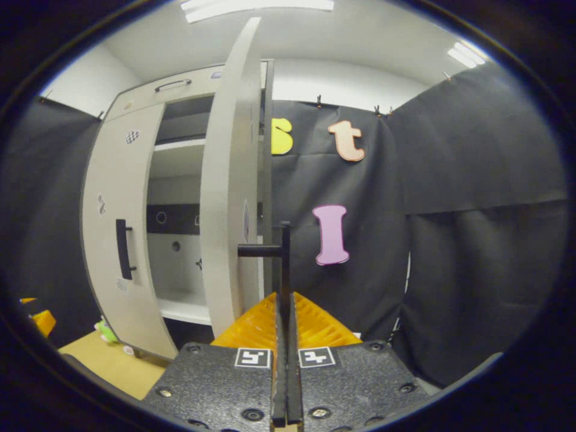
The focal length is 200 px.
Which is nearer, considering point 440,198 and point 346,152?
point 440,198

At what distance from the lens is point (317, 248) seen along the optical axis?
0.87 metres

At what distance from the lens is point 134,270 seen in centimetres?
30.9

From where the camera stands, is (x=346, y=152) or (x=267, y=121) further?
(x=346, y=152)

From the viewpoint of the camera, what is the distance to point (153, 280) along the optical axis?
569 mm

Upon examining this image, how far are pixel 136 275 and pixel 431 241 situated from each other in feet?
3.61

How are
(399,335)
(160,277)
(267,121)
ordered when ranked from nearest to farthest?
(267,121)
(160,277)
(399,335)

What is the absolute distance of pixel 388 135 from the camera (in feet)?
2.99

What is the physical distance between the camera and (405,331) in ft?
2.61

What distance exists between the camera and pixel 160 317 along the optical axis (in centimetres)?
32.6

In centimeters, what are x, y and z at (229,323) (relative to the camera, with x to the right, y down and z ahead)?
(-3.3, 7.0, 9.0)

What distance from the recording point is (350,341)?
2.77 inches

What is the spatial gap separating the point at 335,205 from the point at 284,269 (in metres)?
0.80

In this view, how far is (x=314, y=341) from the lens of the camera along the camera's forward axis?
72 millimetres

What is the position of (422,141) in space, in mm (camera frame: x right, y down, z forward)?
(660, -413, 703)

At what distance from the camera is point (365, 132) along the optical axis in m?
0.92

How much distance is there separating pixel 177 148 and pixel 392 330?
1.45m

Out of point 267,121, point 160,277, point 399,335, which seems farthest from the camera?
point 399,335

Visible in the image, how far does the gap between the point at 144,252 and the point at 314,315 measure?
0.38 meters

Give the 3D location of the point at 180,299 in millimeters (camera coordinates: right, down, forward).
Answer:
(-341, 301, 493)

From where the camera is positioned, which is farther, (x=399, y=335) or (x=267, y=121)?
(x=399, y=335)

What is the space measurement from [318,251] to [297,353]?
0.83 m

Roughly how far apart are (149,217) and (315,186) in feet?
2.39
